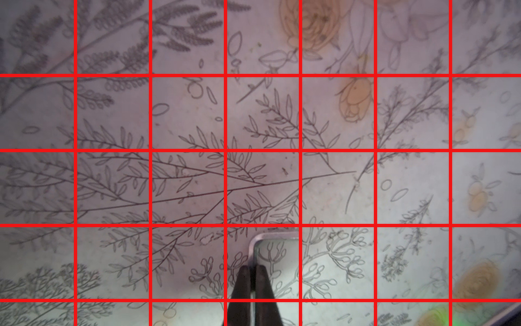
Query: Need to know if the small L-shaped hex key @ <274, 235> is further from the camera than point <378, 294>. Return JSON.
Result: {"result": false}
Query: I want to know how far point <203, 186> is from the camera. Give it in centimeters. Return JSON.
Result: {"result_cm": 8.4}
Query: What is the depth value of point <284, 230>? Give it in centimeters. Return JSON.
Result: {"result_cm": 9.5}
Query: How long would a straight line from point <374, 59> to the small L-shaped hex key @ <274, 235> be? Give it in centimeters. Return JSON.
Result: {"result_cm": 9.2}
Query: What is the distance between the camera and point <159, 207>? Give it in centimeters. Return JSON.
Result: {"result_cm": 8.2}
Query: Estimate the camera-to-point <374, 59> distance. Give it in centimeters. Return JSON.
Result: {"result_cm": 8.4}
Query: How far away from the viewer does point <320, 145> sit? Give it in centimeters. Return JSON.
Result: {"result_cm": 8.8}
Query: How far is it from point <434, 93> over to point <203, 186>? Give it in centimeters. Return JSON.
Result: {"result_cm": 12.3}
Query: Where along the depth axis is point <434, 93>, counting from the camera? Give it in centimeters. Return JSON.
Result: {"result_cm": 9.2}
